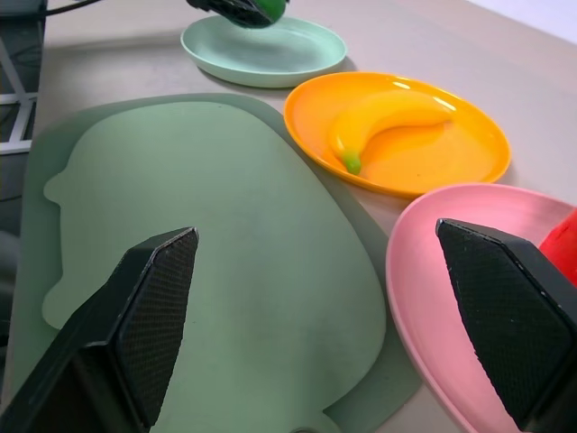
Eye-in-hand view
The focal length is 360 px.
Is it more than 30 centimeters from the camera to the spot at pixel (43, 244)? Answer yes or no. No.
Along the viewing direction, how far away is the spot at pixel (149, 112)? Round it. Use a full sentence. Seen from the camera, the spot at pixel (149, 112) lies at a depth of 0.33 meters.
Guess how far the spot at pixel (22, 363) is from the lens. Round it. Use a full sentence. In this image, the depth of the spot at pixel (22, 363) is roughly 0.16 meters.
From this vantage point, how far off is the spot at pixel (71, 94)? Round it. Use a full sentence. The depth of the spot at pixel (71, 94) is 0.35 meters.
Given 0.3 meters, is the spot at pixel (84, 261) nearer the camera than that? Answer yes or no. Yes.
